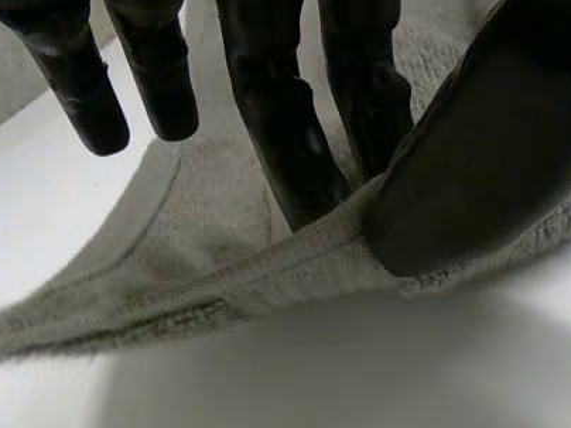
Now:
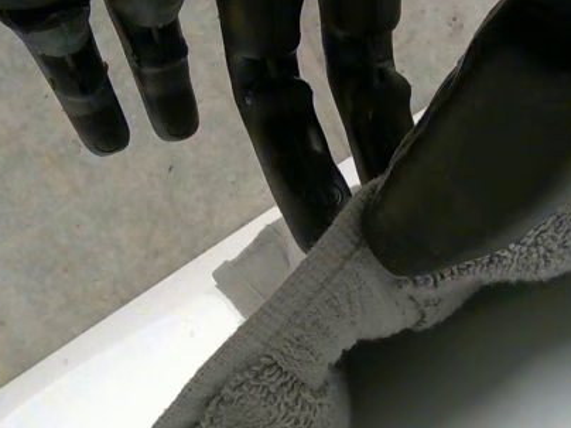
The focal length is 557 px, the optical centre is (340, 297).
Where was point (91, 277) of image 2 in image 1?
out of view
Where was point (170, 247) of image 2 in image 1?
out of view
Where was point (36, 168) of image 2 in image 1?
out of view
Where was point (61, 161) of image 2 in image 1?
out of view
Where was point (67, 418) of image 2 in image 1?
out of view
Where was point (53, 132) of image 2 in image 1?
out of view
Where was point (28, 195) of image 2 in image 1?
out of view
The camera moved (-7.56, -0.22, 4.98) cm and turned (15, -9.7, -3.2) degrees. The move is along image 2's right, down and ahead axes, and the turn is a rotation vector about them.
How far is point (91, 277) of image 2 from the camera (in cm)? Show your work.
Same point in image 1: out of view, so can't triangulate
Depth by eye ~ 61.0 cm
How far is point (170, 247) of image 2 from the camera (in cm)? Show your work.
Same point in image 1: out of view, so can't triangulate
Depth by eye ~ 63.8 cm
